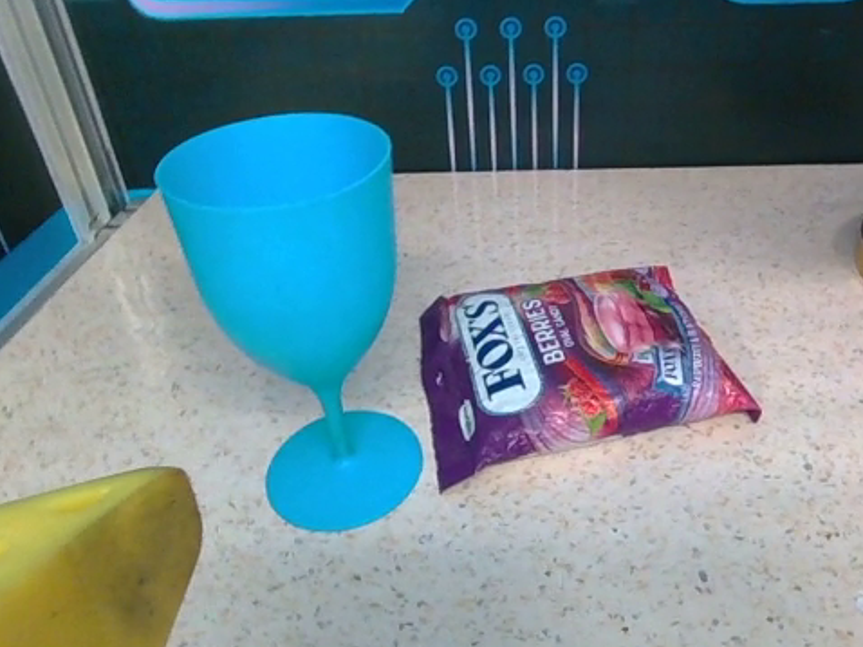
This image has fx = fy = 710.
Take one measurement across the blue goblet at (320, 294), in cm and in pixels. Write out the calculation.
Real size ≈ 18.3 cm
Opposite edges: (257, 119), (396, 507)
Size in pixels = √((396 − 257)² + (507 − 119)²) = 412 px
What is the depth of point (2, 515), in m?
0.077
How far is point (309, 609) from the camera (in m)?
0.281
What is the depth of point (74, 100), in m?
0.585
